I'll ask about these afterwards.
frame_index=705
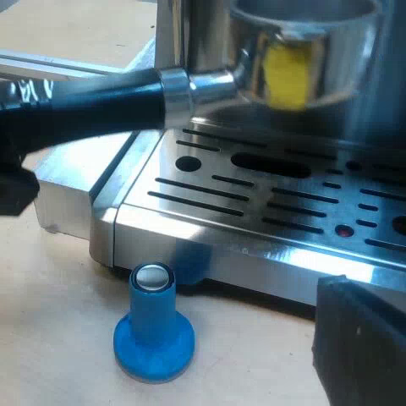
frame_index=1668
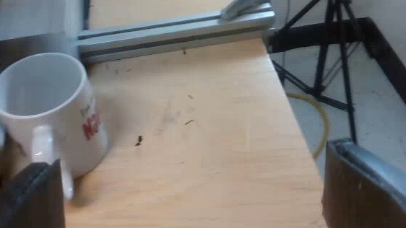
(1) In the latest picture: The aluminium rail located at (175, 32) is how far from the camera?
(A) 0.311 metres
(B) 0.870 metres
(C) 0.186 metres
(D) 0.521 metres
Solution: (D) 0.521 metres
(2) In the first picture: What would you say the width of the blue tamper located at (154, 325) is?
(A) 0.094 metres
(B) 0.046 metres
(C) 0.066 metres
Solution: (B) 0.046 metres
